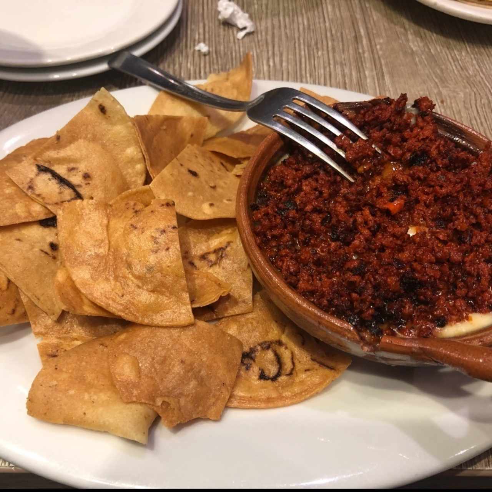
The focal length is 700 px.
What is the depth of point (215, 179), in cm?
39.3
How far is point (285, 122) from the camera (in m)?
0.388
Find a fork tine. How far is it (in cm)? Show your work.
Location: (306, 145)
Edges: (270, 120), (353, 179)
Apparent size = sqrt((353 - 270)**2 + (179 - 120)**2) = 102 px
Physical size ~ 5.4 cm
Distance = focal length * physical size / apparent size = 700 * 5.4 / 102 = 37.1 cm
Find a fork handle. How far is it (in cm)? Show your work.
Location: (170, 82)
Edges: (110, 58), (245, 110)
Apparent size = sqrt((245 - 110)**2 + (110 - 58)**2) = 145 px
Physical size ~ 9.0 cm
Distance = focal length * physical size / apparent size = 700 * 9.0 / 145 = 43.4 cm
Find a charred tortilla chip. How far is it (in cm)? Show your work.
Location: (278, 358)
Edges: (219, 321), (323, 388)
Apparent size = sqrt((323 - 219)**2 + (388 - 321)**2) = 124 px
Physical size ~ 6.1 cm
Distance = focal length * physical size / apparent size = 700 * 6.1 / 124 = 34.4 cm
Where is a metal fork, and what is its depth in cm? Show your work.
Location: (253, 108)
Edges: (110, 59), (365, 138)
Apparent size = sqrt((365 - 110)**2 + (138 - 59)**2) = 267 px
Physical size ~ 15.3 cm
Distance = focal length * physical size / apparent size = 700 * 15.3 / 267 = 40.1 cm
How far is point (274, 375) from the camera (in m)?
0.343
